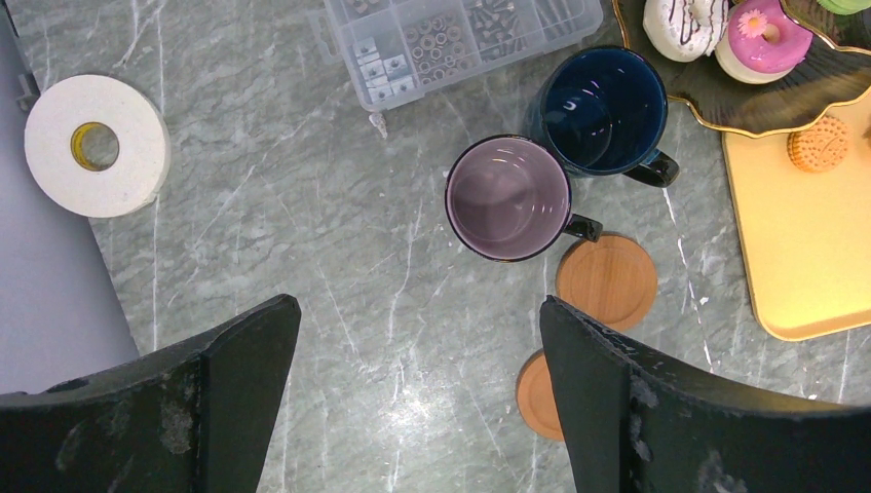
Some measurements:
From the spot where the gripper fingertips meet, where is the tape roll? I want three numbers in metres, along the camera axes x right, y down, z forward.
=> (-0.290, -0.108, 0.237)
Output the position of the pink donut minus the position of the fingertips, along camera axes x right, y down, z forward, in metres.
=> (0.272, -0.188, 0.202)
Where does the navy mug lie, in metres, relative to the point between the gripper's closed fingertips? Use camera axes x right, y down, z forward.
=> (0.151, -0.138, 0.228)
